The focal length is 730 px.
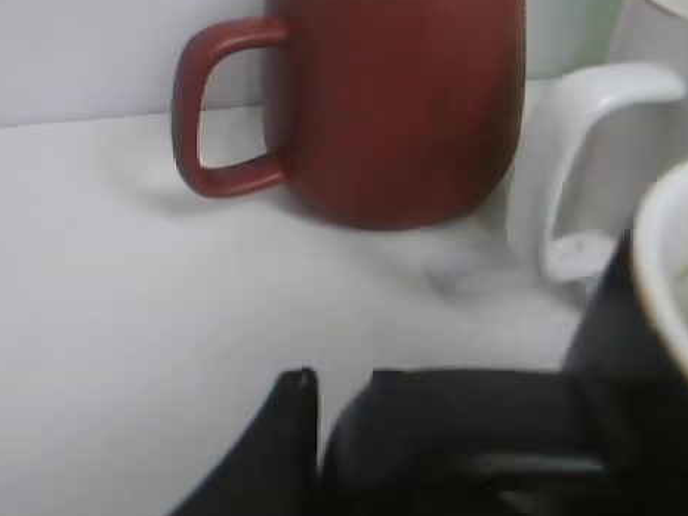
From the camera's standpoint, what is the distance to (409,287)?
0.698ft

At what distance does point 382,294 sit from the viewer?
21.0 centimetres

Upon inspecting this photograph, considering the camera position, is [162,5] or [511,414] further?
[162,5]

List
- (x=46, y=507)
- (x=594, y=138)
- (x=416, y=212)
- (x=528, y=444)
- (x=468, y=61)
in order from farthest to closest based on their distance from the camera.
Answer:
(x=416, y=212), (x=468, y=61), (x=594, y=138), (x=46, y=507), (x=528, y=444)

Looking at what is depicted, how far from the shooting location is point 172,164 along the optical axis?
27.3cm

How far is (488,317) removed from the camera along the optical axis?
202mm

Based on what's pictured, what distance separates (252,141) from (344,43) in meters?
0.097

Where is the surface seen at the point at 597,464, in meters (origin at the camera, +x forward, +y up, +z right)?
(0.066, -0.018, 0.022)

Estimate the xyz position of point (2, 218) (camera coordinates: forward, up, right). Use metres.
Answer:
(0.245, 0.014, -0.116)

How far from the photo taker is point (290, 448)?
91 mm

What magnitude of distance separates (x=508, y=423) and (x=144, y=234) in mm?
187

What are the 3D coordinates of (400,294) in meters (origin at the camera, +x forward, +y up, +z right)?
(0.210, -0.011, 0.016)

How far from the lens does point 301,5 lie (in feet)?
0.668

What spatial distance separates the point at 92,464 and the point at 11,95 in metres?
0.195

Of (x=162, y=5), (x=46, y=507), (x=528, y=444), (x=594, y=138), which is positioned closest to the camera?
(x=528, y=444)

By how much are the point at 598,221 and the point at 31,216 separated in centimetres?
18.1

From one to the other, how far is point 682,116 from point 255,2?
188mm

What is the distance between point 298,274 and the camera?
219mm

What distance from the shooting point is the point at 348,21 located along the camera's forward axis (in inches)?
7.80

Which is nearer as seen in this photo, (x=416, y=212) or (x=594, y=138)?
(x=594, y=138)

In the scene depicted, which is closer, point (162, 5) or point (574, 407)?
point (574, 407)

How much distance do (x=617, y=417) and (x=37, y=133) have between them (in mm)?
279

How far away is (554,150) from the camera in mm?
161
